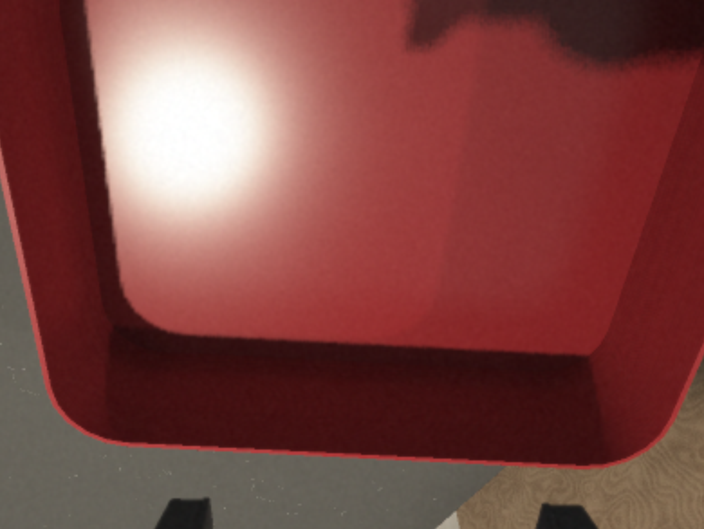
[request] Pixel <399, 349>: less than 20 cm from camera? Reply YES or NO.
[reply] NO.
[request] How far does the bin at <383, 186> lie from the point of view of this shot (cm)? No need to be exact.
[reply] 30
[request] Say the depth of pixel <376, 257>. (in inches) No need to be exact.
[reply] 12
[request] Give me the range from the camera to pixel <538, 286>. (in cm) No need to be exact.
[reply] 32
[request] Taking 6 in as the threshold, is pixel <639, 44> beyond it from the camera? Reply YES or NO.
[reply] YES.
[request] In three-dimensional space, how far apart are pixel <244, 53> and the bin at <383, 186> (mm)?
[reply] 84
